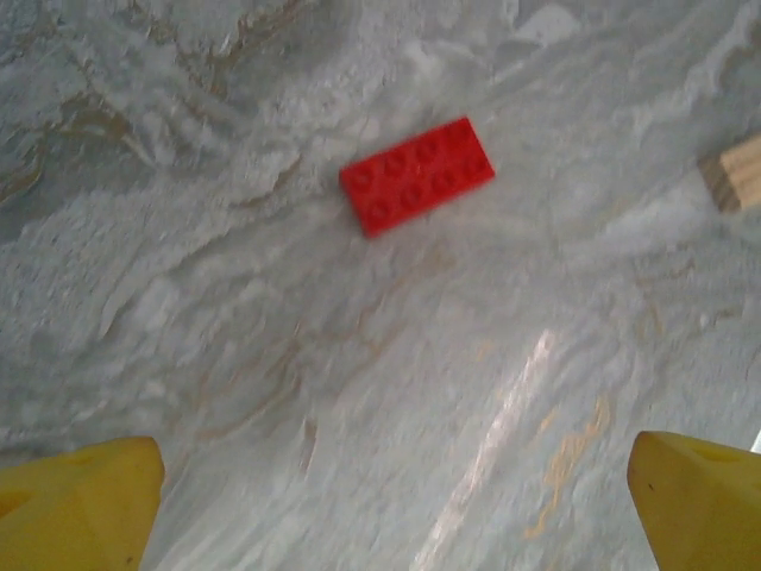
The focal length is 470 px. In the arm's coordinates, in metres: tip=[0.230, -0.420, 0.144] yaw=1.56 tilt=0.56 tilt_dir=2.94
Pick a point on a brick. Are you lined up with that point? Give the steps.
Brick: at (416, 175)
Going straight down, the gripper lands at: (362, 389)
Gap right in the image ~ 0.023 m
Gap up in the image ~ 0.095 m
Image right, in the arm's axes = (cos(yaw), sin(yaw)) = (cos(1.56), sin(1.56)) = (0.011, 1.000)
Image up, in the arm's axes = (-sin(yaw), cos(yaw)) = (-1.000, 0.011)
Move = gap right * image right + gap up * image up = 0.023 * (0.011, 1.000) + 0.095 * (-1.000, 0.011) = (-0.095, 0.024) m
Goal = tip + move = (0.230, -0.420) + (-0.095, 0.024) = (0.135, -0.396) m
Length of the move = sqrt((-0.095)**2 + 0.024**2) = 0.098 m
Lined up (within 0.02 m)? 0.098 >= 0.02, so no
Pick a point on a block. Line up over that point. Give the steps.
Block: at (731, 173)
Going straight down, the gripper lands at: (362, 389)
Gap right in the image ~ 0.185 m
Gap up in the image ~ 0.105 m
Image right, in the arm's axes = (cos(yaw), sin(yaw)) = (cos(1.56), sin(1.56)) = (0.011, 1.000)
Image up, in the arm's axes = (-sin(yaw), cos(yaw)) = (-1.000, 0.011)
Move = gap right * image right + gap up * image up = 0.185 * (0.011, 1.000) + 0.105 * (-1.000, 0.011) = (-0.103, 0.186) m
Goal = tip + move = (0.230, -0.420) + (-0.103, 0.186) = (0.127, -0.234) m
Length of the move = sqrt((-0.103)**2 + 0.186**2) = 0.213 m
Lined up before the move (within 0.02 m)? 0.213 >= 0.02, so no
